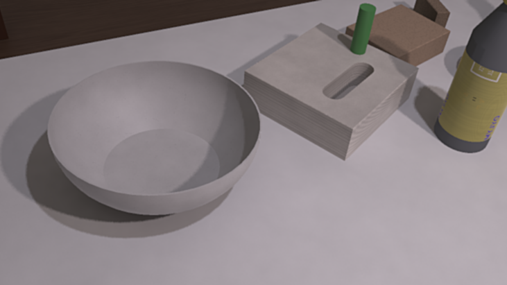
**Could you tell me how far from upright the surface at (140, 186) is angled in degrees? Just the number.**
90

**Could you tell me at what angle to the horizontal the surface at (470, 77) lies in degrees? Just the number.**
90

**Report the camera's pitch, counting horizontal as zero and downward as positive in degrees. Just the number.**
42

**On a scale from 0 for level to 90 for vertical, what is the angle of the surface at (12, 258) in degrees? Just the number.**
0

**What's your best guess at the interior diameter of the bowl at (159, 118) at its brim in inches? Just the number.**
6

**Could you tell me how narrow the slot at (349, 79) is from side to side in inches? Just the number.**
1

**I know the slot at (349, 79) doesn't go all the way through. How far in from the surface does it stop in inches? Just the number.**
1

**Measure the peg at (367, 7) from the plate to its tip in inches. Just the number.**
2

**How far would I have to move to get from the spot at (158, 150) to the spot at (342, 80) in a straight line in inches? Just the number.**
8

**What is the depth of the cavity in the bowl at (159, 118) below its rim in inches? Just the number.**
2

